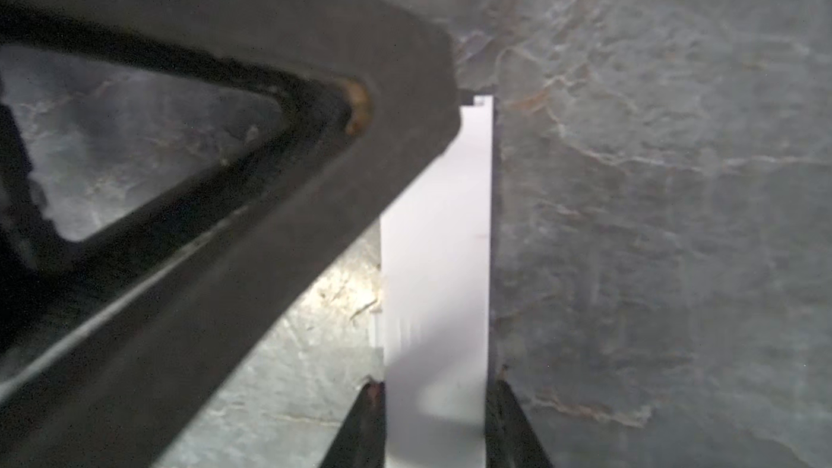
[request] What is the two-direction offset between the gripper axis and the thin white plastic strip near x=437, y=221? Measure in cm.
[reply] Move the gripper 0.1 cm right and 4.0 cm up.
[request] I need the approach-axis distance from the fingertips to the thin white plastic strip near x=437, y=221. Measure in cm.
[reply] 1.3 cm from the fingertips.
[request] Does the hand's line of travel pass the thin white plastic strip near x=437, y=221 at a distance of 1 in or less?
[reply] no
